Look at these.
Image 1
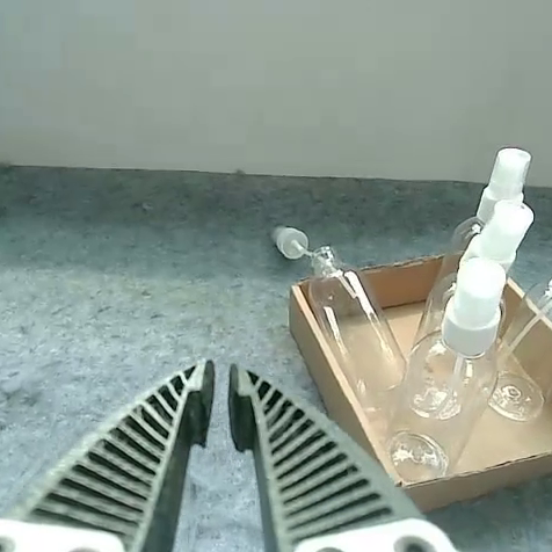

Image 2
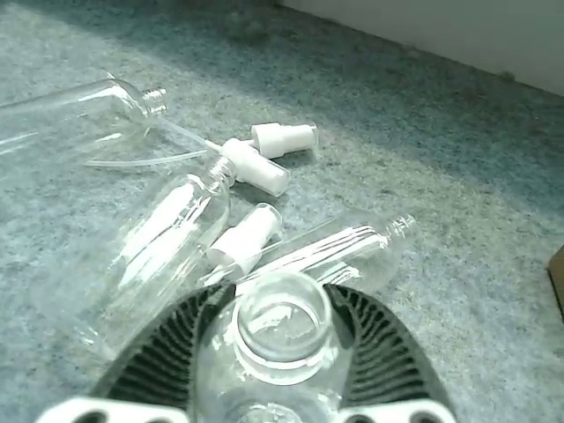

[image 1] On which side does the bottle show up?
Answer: right
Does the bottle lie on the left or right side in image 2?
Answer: left
